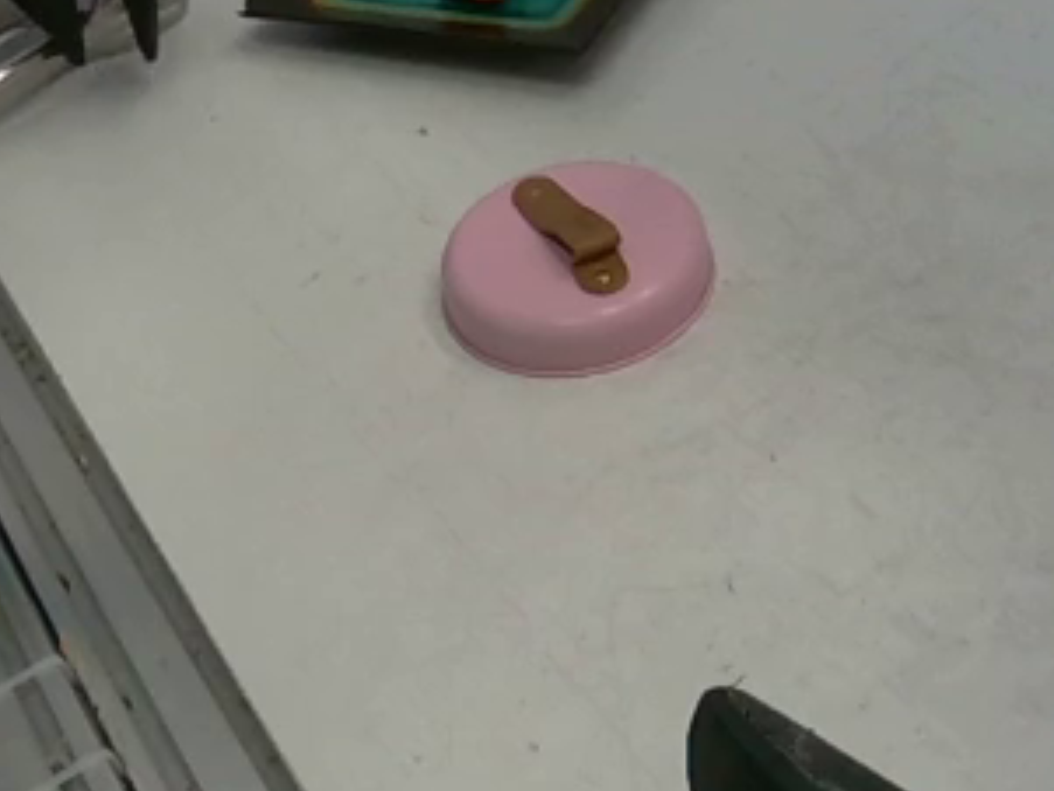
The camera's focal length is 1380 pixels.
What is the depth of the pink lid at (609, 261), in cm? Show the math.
Actual span ≈ 10.3 cm
Endpoints: (447, 302), (705, 238)
Span in pixels = sqrt((705 - 447)^2 + (302 - 238)^2) = 266 px
Depth = focal length * actual span / span in pixels = 1380 * 10.3 / 266 = 53.4 cm
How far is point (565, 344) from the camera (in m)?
0.523
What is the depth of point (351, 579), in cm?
49.5
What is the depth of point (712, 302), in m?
0.539
